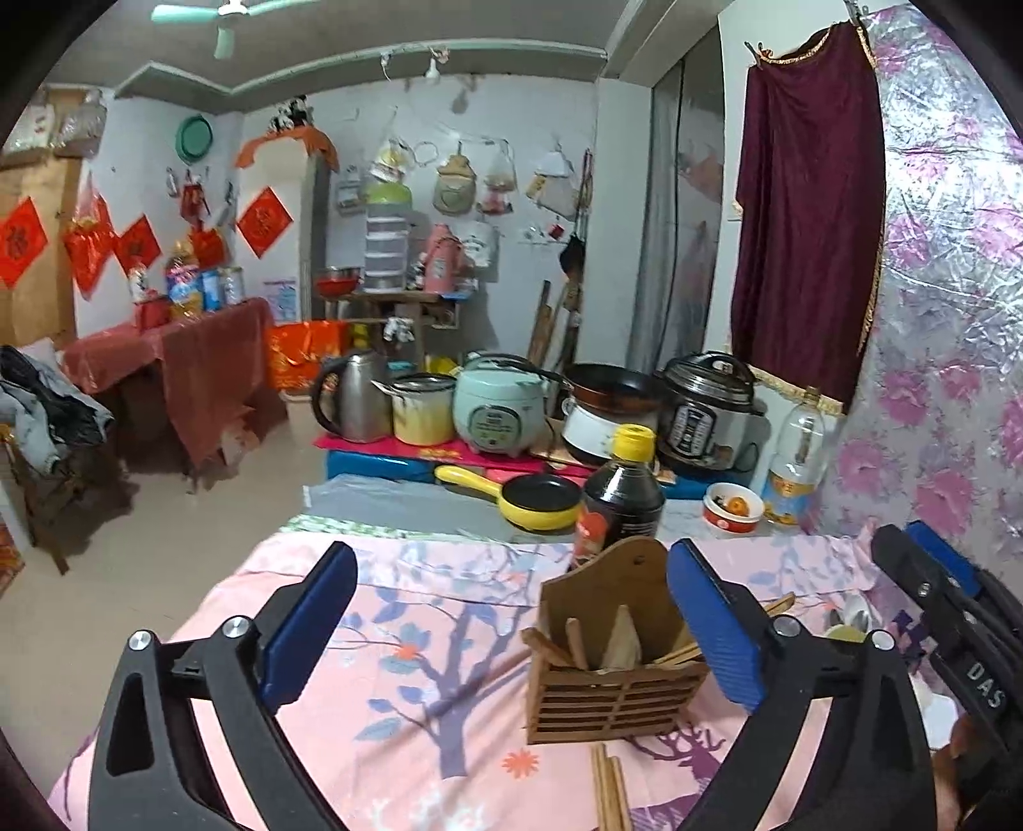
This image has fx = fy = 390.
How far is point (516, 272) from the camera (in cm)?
220.4
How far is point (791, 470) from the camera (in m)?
0.620
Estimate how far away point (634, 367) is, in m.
2.219
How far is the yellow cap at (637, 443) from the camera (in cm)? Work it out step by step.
Physical size ~ 3.4 cm
Edge pixels: (613, 440), (654, 445)
Size in pixels = sqrt((654 - 613)**2 + (445 - 440)**2) = 41 px
Distance from the camera = focal length * physical size / size in pixels = 390 * 3.4 / 41 = 32.3 cm
